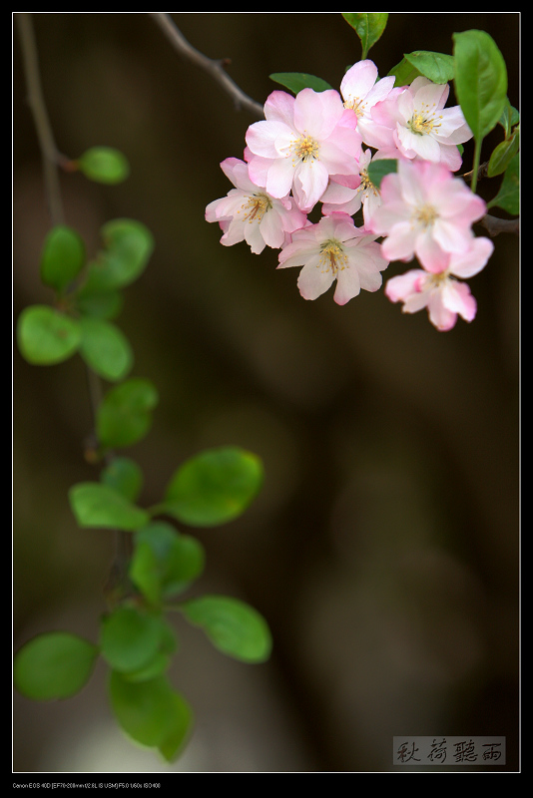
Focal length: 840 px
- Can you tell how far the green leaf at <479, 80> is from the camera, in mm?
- 286mm
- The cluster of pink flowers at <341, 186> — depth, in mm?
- 307mm
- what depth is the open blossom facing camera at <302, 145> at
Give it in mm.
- 306mm
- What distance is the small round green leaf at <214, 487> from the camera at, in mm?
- 297mm
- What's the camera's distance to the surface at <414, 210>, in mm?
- 269mm
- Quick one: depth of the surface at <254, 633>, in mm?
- 295mm
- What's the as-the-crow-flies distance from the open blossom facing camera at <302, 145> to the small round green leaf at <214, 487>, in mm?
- 128mm
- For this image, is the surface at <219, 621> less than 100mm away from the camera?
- no
